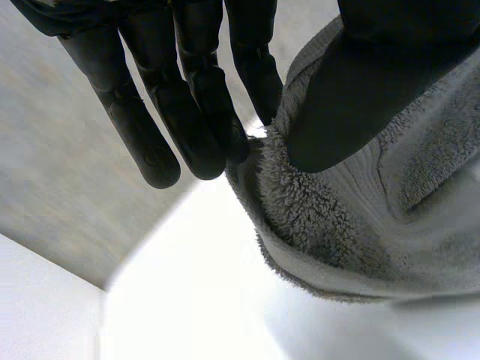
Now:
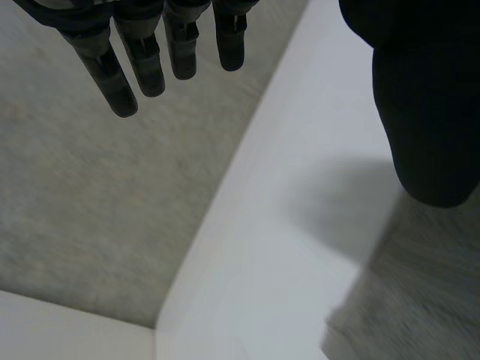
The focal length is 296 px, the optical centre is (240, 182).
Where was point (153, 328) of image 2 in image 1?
[102, 289]
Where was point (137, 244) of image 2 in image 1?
[111, 213]
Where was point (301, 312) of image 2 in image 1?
[251, 271]
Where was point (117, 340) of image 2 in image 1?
[73, 289]
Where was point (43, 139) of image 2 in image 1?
[61, 103]
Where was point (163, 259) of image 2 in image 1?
[129, 232]
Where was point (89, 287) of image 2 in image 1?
[57, 239]
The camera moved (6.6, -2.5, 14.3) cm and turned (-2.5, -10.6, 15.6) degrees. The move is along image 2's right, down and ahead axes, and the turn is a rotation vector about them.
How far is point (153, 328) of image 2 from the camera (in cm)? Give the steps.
Match in image 1: (102, 289)
Lens distortion: small
With the camera's turn undone = (102, 289) rotated by (2.5, 10.6, -15.6) degrees = (194, 293)
Disparity in x = 194 − 153 = 41 px
Pixels from centre = 194 − 240 = -46 px
Depth = (focal length × move right − pixels from centre × move ahead) ÷ disparity = (296 × 6.6 − (-46) × 14.3) ÷ 41 = (1953.6 − (-657.8)) ÷ 41 = 2611.4 ÷ 41 = 63.7 cm
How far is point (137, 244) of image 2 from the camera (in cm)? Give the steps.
Match in image 1: (111, 213)
Lens distortion: small
With the camera's turn undone = (111, 213) rotated by (2.5, 10.6, -15.6) degrees = (182, 223)
Disparity in x = 182 − 137 = 45 px
Pixels from centre = 182 − 240 = -58 px
Depth = (focal length × move right − pixels from centre × move ahead) ÷ disparity = (296 × 6.6 − (-58) × 14.3) ÷ 45 = (1953.6 − (-829.4)) ÷ 45 = 2783 ÷ 45 = 61.8 cm
